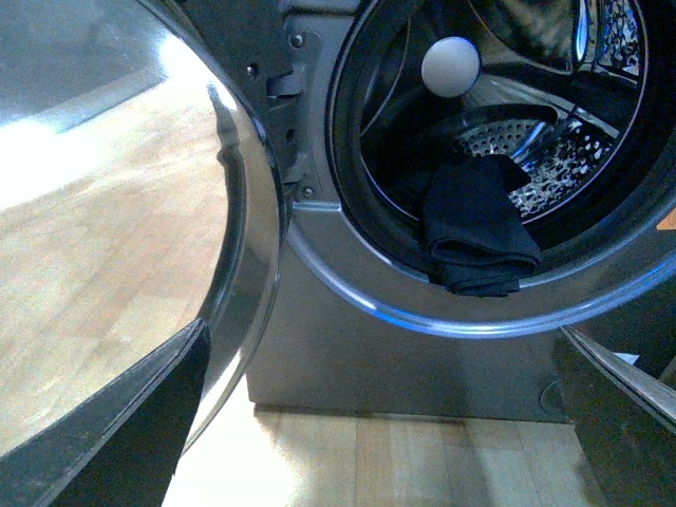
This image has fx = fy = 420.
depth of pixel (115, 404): 7.0 cm.
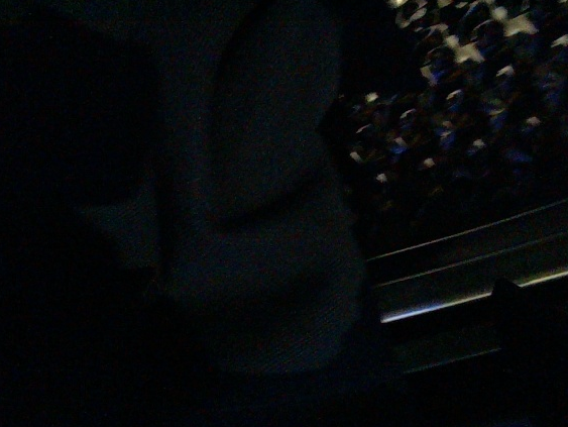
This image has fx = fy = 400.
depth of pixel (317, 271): 9.4 cm.
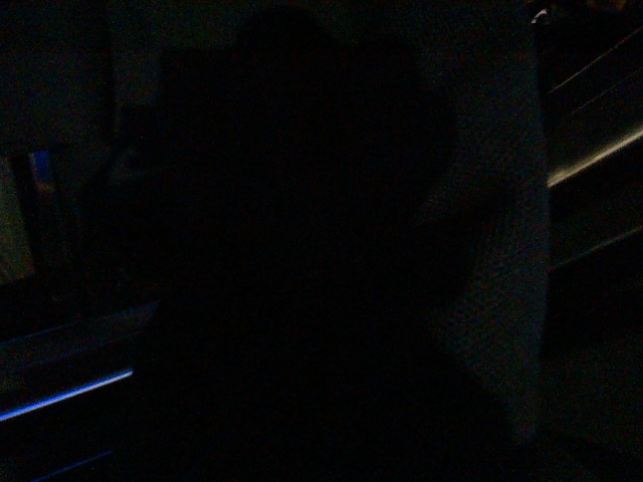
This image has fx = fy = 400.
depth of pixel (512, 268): 6.4 cm.
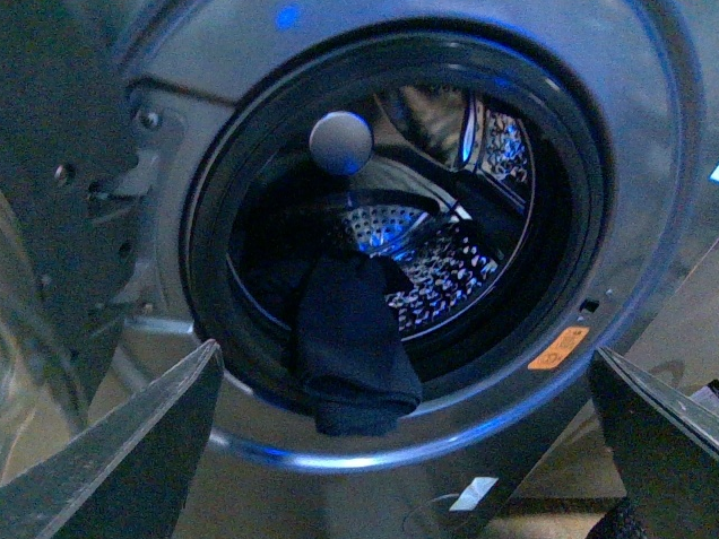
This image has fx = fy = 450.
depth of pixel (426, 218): 88.1 cm.
